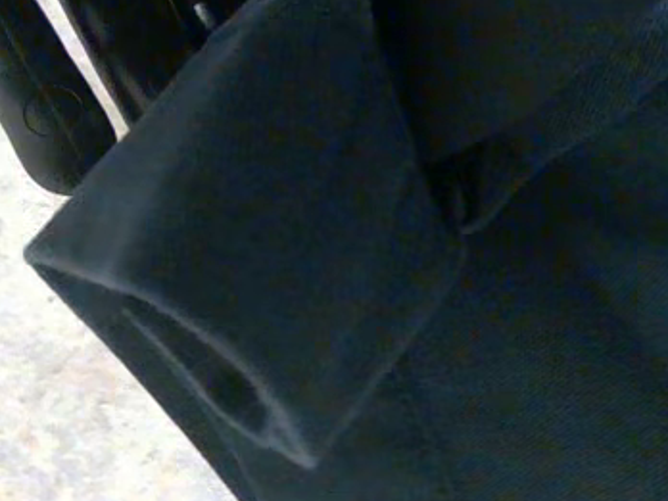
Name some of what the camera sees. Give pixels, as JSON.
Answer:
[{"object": "cloth", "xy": [519, 286]}]

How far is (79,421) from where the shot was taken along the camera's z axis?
2.290ft

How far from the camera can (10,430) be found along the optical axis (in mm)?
674

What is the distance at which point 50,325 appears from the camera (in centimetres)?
69.4

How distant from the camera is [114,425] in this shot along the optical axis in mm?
710

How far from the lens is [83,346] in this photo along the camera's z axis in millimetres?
705
